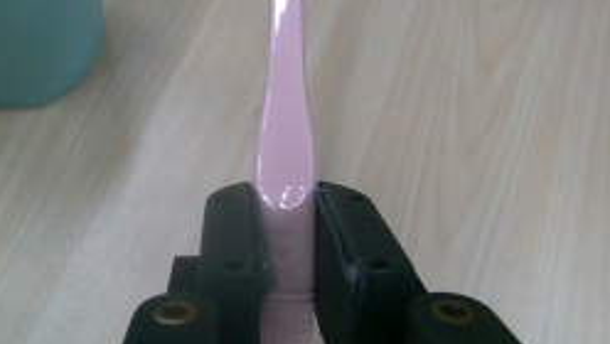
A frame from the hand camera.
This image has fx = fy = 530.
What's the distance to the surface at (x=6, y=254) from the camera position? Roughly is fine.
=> 0.16m
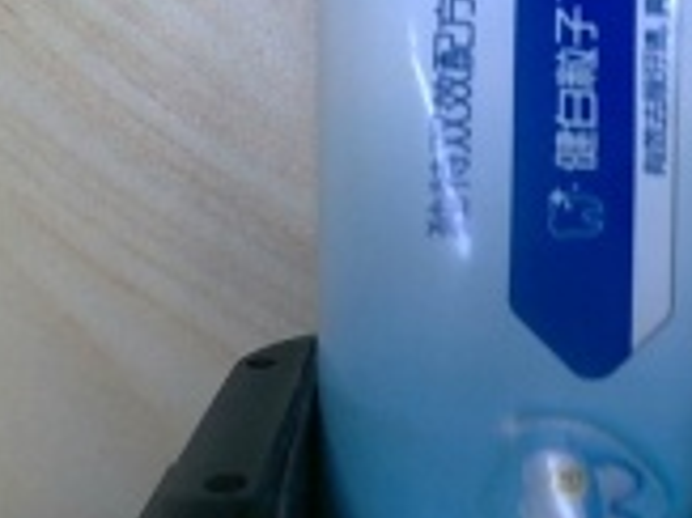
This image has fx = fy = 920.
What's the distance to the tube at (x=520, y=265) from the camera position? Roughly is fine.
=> 0.07m
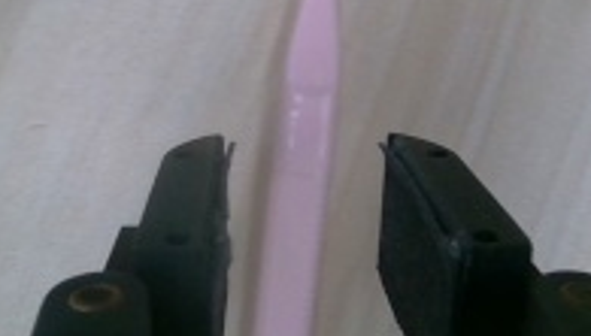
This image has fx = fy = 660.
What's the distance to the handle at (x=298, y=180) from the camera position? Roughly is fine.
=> 0.15m
